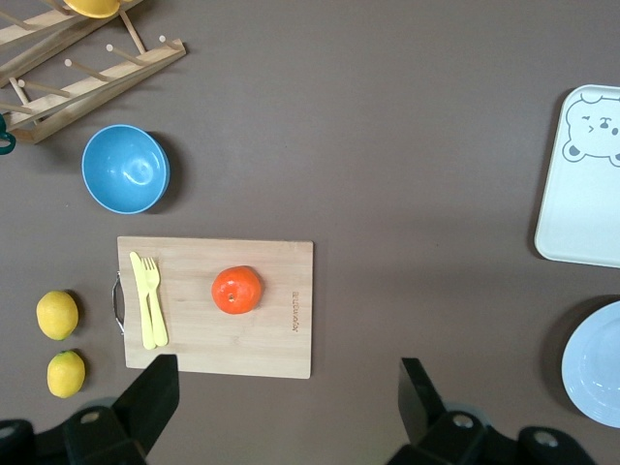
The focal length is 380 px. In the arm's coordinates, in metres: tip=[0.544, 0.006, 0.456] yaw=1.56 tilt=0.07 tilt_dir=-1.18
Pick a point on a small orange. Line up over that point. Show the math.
Small orange: at (237, 288)
Going straight down, the gripper lands at: (326, 241)
Gap right in the image ≈ -0.132 m
Gap up in the image ≈ -0.060 m
Image right, in the arm's axes = (cos(yaw), sin(yaw)) = (cos(1.56), sin(1.56)) = (0.011, 1.000)
Image up, in the arm's axes = (-sin(yaw), cos(yaw)) = (-1.000, 0.011)
Move = gap right × image right + gap up × image up = -0.132 × (0.011, 1.000) + (-0.060) × (-1.000, 0.011) = (0.059, -0.133) m
Target = tip + move = (0.544, 0.006) + (0.059, -0.133) = (0.603, -0.127) m
Length of the move = √(0.059² + (-0.133)²) = 0.145 m
Lined up to begin with (within 0.02 m)? 0.145 ≥ 0.02, so no
